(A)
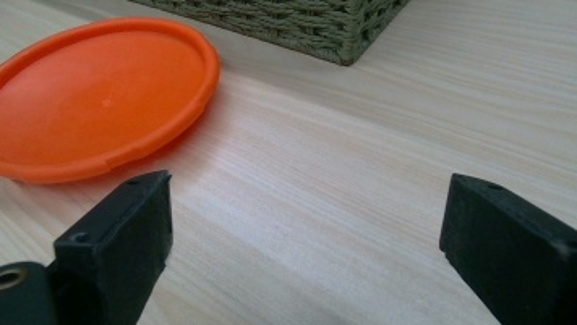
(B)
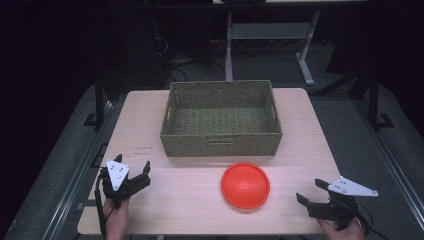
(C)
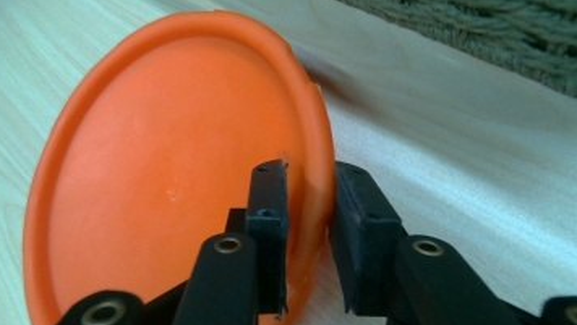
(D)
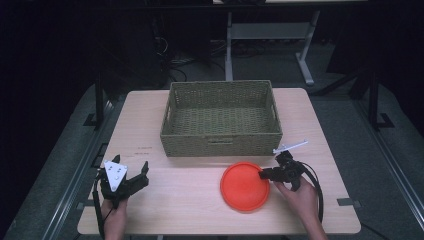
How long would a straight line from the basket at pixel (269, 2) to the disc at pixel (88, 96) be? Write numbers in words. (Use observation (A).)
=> One hundred thirty-five millimetres
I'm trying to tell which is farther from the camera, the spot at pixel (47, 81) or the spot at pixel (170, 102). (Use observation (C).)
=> The spot at pixel (47, 81)
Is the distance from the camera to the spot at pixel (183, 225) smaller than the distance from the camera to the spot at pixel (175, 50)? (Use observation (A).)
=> Yes
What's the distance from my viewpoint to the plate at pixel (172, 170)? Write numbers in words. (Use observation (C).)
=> One hundred thirty-seven millimetres
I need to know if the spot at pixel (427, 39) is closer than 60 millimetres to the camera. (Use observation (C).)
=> No
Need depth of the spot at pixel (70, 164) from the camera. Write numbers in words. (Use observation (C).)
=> One hundred sixty-three millimetres
